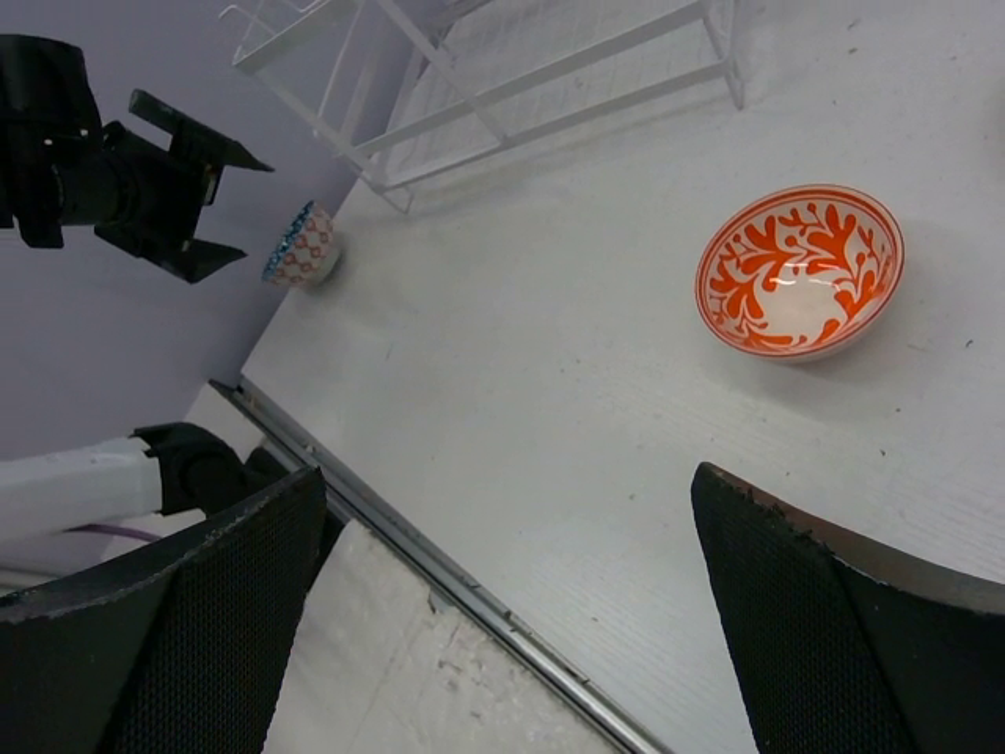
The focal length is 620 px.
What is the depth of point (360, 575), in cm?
53.0
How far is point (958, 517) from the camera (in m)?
0.312
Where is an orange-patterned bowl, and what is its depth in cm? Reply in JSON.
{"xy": [801, 270], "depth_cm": 39.4}
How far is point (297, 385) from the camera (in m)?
0.717
